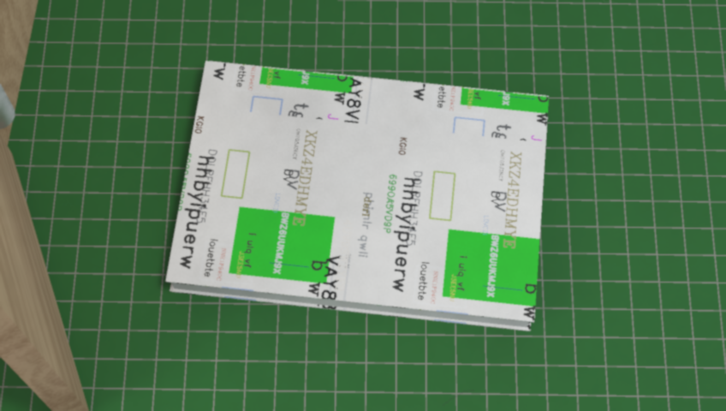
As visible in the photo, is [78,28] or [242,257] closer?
[242,257]

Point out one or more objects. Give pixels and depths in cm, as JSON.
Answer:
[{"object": "book", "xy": [363, 196], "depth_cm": 67.8}]

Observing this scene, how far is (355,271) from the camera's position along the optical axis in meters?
0.662

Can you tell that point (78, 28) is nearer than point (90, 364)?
No

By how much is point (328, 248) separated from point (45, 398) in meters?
0.162

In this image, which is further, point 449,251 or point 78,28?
point 78,28

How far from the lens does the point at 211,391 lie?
65.5 cm

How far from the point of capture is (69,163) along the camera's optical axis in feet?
2.307

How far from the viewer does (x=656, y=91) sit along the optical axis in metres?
0.722

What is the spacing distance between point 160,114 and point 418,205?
156 mm

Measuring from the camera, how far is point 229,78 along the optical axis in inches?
27.75

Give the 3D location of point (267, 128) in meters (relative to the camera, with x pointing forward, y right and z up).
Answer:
(0.693, -0.052, 0.042)

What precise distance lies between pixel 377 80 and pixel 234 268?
133mm

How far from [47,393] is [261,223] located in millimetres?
144

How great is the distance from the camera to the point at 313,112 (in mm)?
697

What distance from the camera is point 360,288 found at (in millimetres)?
659

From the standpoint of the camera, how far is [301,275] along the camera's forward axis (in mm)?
661

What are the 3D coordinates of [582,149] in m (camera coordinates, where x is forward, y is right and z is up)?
(0.708, 0.122, 0.031)
